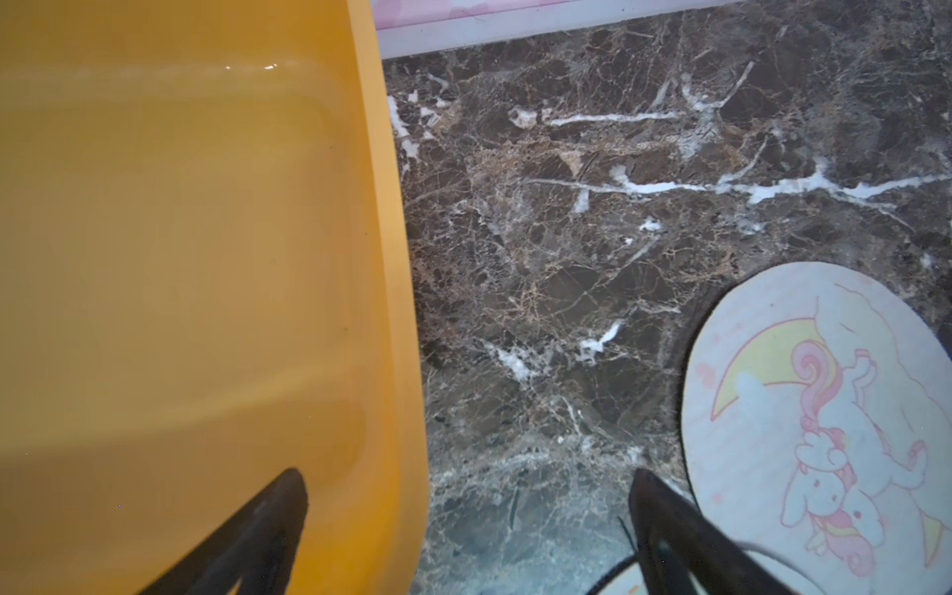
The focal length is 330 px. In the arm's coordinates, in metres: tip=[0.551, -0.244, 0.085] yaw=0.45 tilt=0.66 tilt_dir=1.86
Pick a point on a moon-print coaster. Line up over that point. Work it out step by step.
Moon-print coaster: pixel (818, 407)
Where the gripper would land: (449, 434)
Error right in the picture ≈ 0.204 m
Error up in the picture ≈ 0.008 m
Picture right, in the arm's axes = (cos(yaw), sin(yaw)) = (cos(0.45), sin(0.45)) = (0.900, 0.435)
Picture up, in the arm's axes = (-sin(yaw), cos(yaw)) = (-0.435, 0.900)
Move = error right × picture right + error up × picture up = 0.204 × (0.900, 0.435) + 0.008 × (-0.435, 0.900) = (0.180, 0.096) m
New position = tip + move = (0.551, -0.244) + (0.180, 0.096) = (0.731, -0.148) m
Length of the move = √(0.180² + 0.096²) = 0.204 m
Lined up to begin with (within 0.02 m)? 0.204 ≥ 0.02, so no
